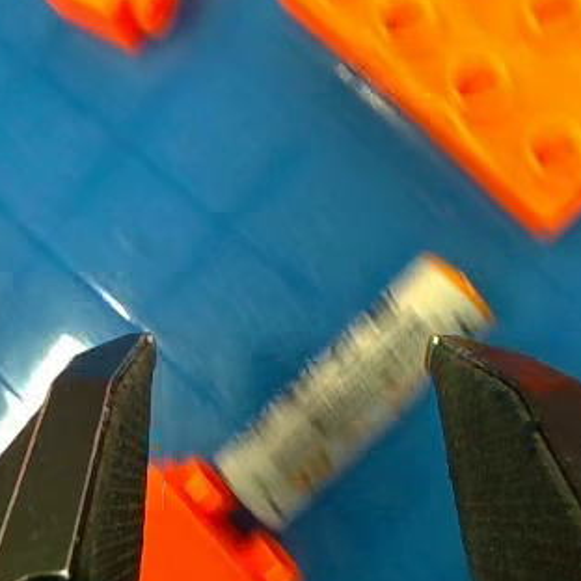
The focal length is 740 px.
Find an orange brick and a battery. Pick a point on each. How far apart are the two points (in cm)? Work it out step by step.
Orange brick: at (537, 86), depth ≈ 11.8 cm
Battery: at (354, 390), depth ≈ 12.1 cm
Offset in the image plane ≈ 5.7 cm
Depth offset = 12.1 − 11.8 = 0.3 cm
Straight-line distance = √(offset in the image plane² + depth offset²) = √(5.7² + 0.3²) = 5.7 cm
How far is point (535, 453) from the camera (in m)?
0.070
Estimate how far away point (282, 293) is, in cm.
13.6
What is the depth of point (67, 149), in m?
0.152
